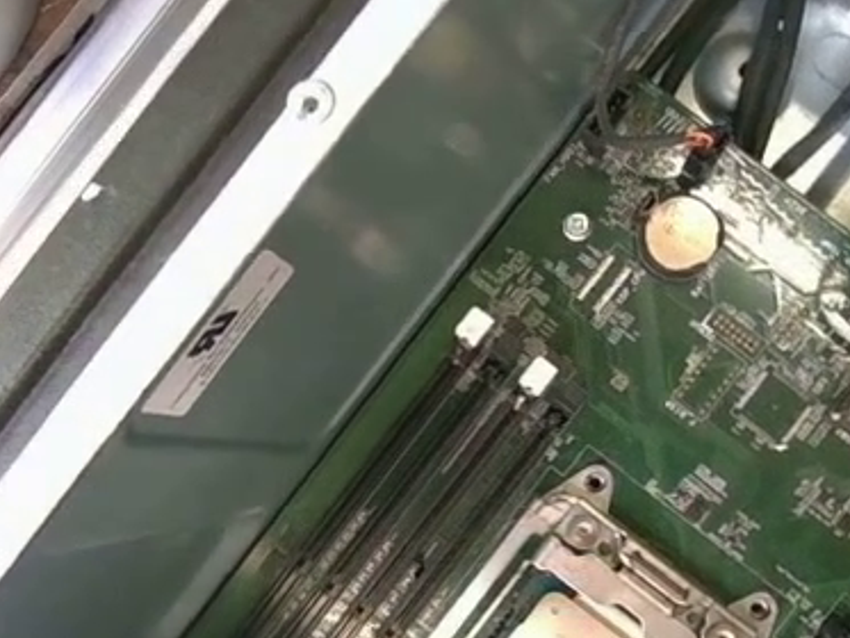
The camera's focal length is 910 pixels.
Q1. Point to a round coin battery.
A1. (x=680, y=233)

